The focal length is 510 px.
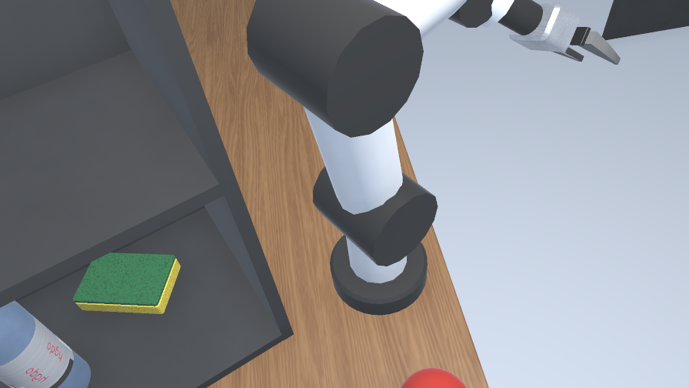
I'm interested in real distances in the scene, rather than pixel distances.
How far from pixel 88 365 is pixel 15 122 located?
28.6 centimetres

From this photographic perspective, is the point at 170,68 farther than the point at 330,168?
No

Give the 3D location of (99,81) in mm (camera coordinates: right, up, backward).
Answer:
(-243, 112, -501)

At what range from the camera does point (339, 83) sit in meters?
0.330

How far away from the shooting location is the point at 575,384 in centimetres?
142.2

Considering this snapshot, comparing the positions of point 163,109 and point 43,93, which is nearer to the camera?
point 163,109

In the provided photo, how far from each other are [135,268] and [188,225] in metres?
0.098

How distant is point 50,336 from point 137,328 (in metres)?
0.109

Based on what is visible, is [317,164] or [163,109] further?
[317,164]

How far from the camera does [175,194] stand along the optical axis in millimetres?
389

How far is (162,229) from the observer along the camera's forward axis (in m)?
0.709

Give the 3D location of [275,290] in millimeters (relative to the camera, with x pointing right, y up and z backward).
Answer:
(-71, -100, -523)

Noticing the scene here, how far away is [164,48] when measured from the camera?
11.86 inches

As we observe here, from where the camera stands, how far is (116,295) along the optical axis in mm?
612

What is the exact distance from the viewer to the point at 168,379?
0.564 meters

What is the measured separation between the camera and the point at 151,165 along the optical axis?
41.3cm

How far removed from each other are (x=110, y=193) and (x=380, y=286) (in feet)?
1.044

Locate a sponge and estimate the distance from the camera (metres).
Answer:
[128,283], 0.622 metres
